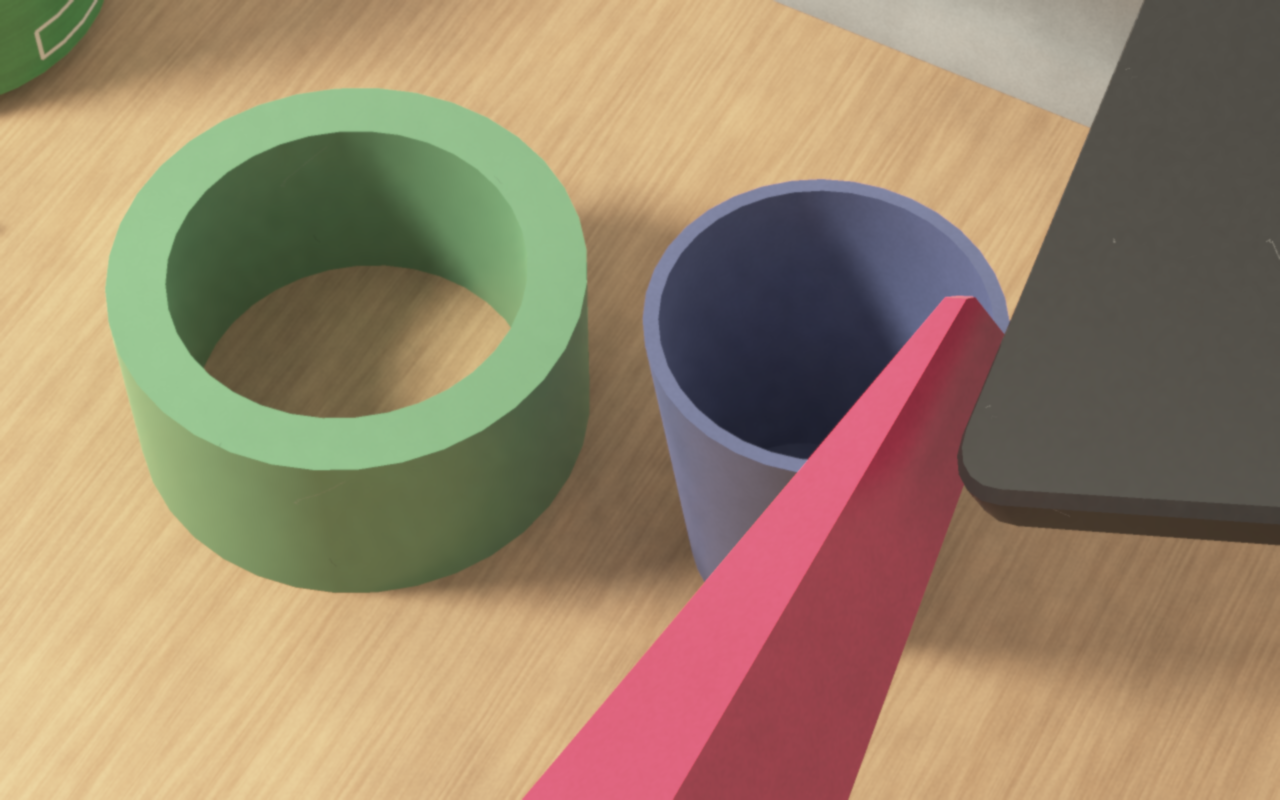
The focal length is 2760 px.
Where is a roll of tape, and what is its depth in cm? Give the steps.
Location: (320, 216)
Endpoints: (341, 88), (353, 592)
Size in the image = sqrt((353 - 341)^2 + (592 - 88)^2) = 504 px
True size ≈ 11.1 cm
Depth = focal length * true size / size in the image = 2760 * 11.1 / 504 = 60.8 cm
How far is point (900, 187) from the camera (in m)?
0.654
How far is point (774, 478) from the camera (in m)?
0.519
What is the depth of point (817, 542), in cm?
35.3
